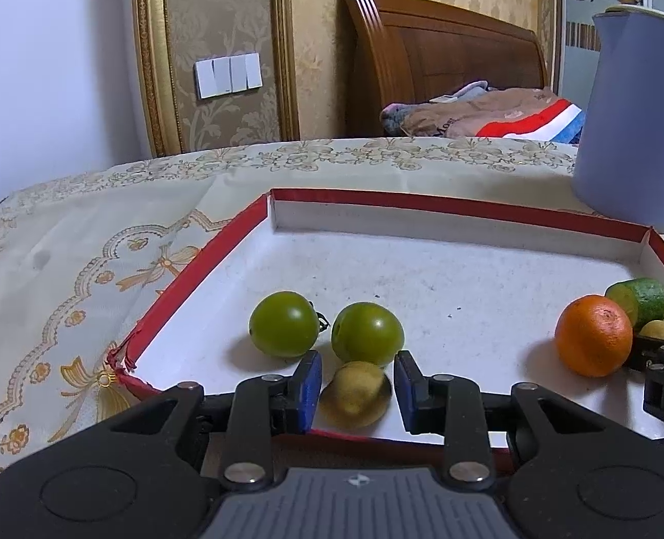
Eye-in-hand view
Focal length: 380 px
Q: Between the spot at pixel <65, 103> and the spot at pixel <459, 115>, which is at greater depth?
A: spot at pixel <459, 115>
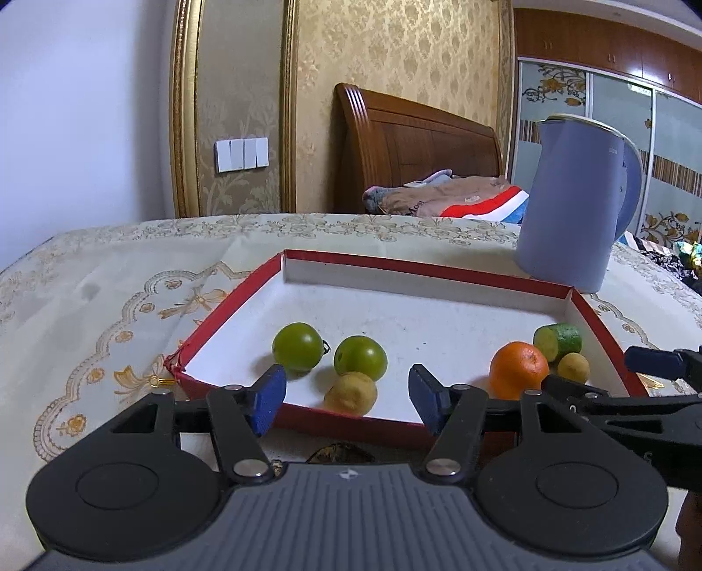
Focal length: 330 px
Q: Between the spot at pixel <458, 514> and the spot at pixel <125, 117>, which is at greater depth?
A: spot at pixel <125, 117>
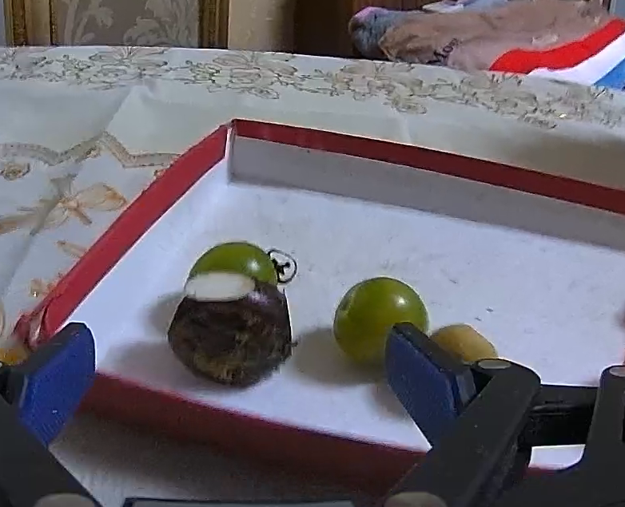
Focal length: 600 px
Q: Between the spot at pixel <285, 495> and the spot at pixel <543, 27>, which is at greater depth?
A: spot at pixel <543, 27>
